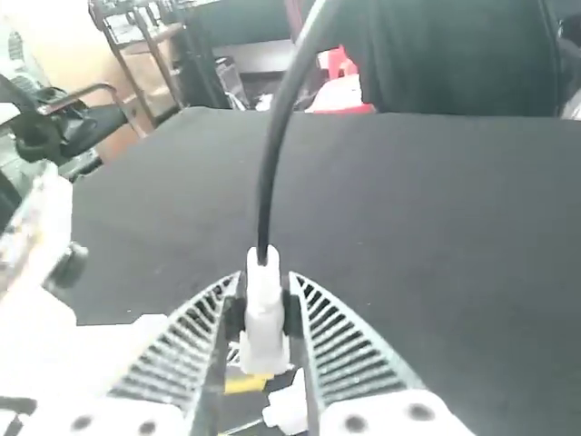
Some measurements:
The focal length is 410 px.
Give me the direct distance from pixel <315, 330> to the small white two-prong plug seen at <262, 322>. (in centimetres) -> 2.3
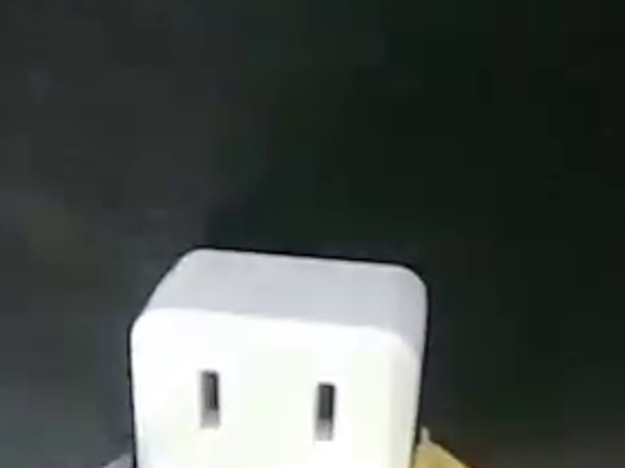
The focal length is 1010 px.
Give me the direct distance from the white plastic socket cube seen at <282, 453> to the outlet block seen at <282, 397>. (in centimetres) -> 0.8
